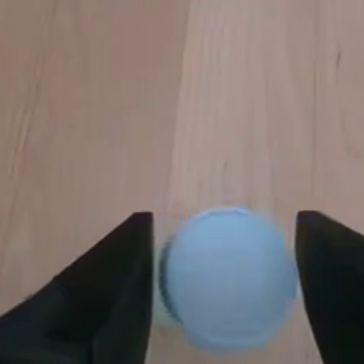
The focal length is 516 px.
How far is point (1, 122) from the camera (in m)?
0.164
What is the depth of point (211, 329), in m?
0.091
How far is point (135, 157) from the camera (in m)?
0.165
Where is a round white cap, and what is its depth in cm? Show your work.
Location: (227, 279)
Edge pixels: (225, 206), (225, 350)
Size in pixels = 350 − 206 = 144 px
Real size ≈ 2.6 cm
Distance from the camera = focal length × real size ÷ size in pixels = 516 × 2.6 ÷ 144 = 9.3 cm
